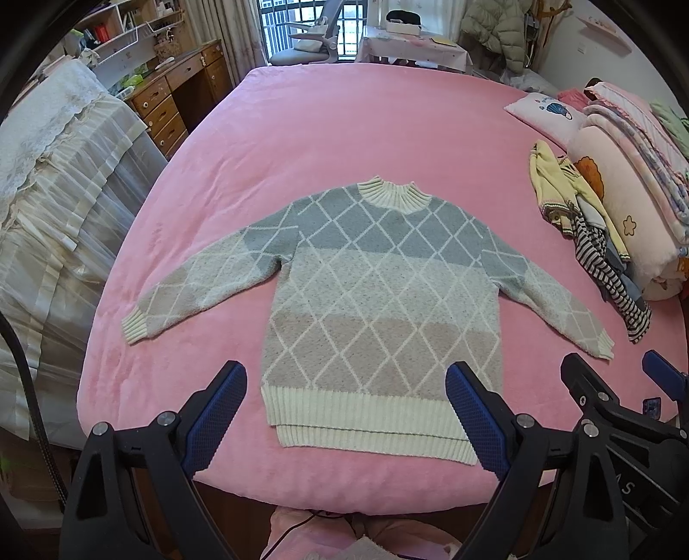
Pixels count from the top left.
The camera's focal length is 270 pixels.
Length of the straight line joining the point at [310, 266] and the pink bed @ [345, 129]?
Roughly 48.7 centimetres
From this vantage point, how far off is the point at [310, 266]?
Roughly 49.5 centimetres
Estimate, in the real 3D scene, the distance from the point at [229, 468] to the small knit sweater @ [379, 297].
Roughly 40.3 centimetres
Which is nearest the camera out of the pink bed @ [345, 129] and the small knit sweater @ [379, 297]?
The small knit sweater
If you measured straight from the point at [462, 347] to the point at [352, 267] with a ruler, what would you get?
Roughly 25.0 centimetres
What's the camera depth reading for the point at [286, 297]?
Roughly 47.1 centimetres
